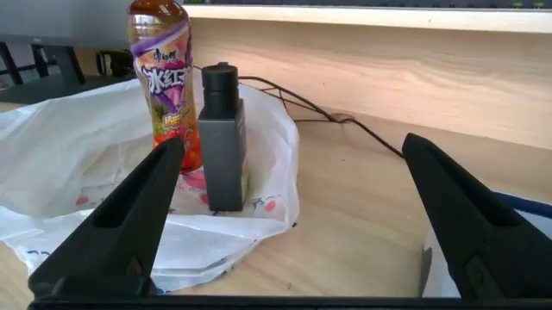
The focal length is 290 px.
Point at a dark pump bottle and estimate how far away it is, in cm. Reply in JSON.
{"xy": [221, 120], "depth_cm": 24.7}
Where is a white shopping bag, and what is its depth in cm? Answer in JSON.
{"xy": [75, 138], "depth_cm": 35.0}
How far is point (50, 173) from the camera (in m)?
0.322
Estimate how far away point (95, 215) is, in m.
0.079
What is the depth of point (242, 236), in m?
0.217
